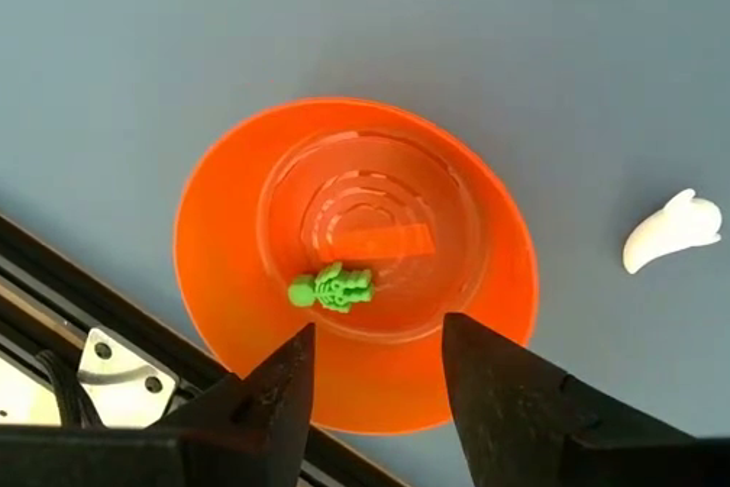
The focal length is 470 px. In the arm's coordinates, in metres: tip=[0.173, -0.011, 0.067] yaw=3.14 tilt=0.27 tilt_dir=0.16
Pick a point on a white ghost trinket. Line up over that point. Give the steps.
White ghost trinket: pixel (682, 228)
Spot straight below the gripper: (406, 229)
Error right in the image ~ 0.088 m
Error up in the image ~ 0.011 m
Image right, in the arm's axes = (cos(yaw), sin(yaw)) = (cos(3.14), sin(3.14)) = (-1.000, 0.002)
Image up, in the arm's axes = (-sin(yaw), cos(yaw)) = (-0.002, -1.000)
Move = error right * image right + error up * image up = 0.088 * (-1.000, 0.002) + 0.011 * (-0.002, -1.000) = (-0.088, -0.011) m
Target = tip + move = (0.173, -0.011) + (-0.088, -0.011) = (0.085, -0.022) m
Length of the move = sqrt((-0.088)**2 + (-0.011)**2) = 0.089 m
Lined up to begin with (within 0.02 m)? 0.089 >= 0.02, so no
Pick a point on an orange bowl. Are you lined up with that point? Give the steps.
Orange bowl: pixel (338, 179)
Spot straight below the gripper: (406, 229)
Error right in the image ~ -0.026 m
Error up in the image ~ 0.019 m
Image right, in the arm's axes = (cos(yaw), sin(yaw)) = (cos(3.14), sin(3.14)) = (-1.000, 0.002)
Image up, in the arm's axes = (-sin(yaw), cos(yaw)) = (-0.002, -1.000)
Move = error right * image right + error up * image up = -0.026 * (-1.000, 0.002) + 0.019 * (-0.002, -1.000) = (0.026, -0.019) m
Target = tip + move = (0.173, -0.011) + (0.026, -0.019) = (0.199, -0.030) m
Length of the move = sqrt(0.026**2 + (-0.019)**2) = 0.032 m
Lined up (within 0.02 m)? 0.032 >= 0.02, so no
